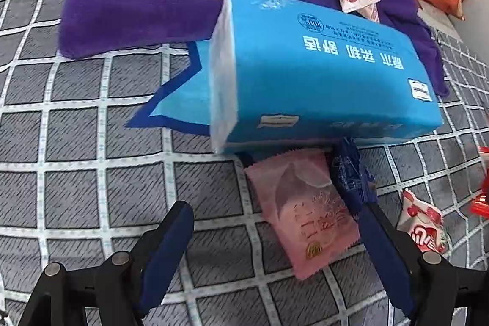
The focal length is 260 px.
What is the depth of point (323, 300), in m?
0.135
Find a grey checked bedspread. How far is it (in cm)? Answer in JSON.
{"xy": [99, 185], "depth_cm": 11.9}
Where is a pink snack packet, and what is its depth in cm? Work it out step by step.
Pixel: (310, 219)
Edges: (271, 225), (338, 194)
Size in the image = √((338 − 271)² + (225 − 194)²) = 74 px
Actual size ≈ 4.2 cm
Depth = focal length × actual size / size in the image = 260 × 4.2 / 74 = 14.8 cm
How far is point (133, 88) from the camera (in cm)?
14.6
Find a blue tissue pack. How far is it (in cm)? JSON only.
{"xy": [298, 72], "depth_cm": 12.3}
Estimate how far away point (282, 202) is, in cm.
14.4
